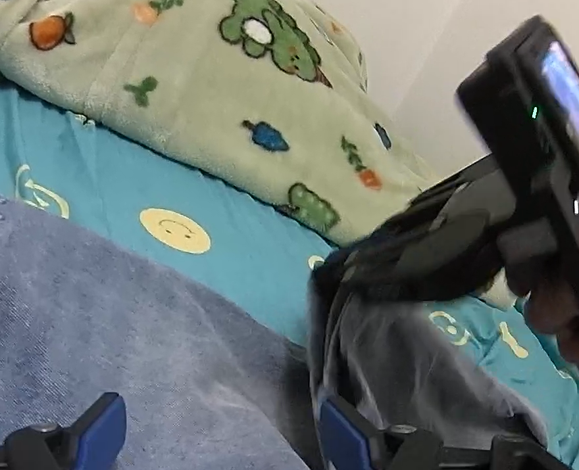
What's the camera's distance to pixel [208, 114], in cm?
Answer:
approximately 55.7 cm
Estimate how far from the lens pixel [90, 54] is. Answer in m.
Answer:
approximately 0.511 m
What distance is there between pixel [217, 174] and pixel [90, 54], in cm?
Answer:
approximately 21.0 cm
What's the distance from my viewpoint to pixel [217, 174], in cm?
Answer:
approximately 55.7 cm
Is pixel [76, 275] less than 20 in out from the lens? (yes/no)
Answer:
yes
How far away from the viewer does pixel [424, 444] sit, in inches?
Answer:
approximately 3.7 in
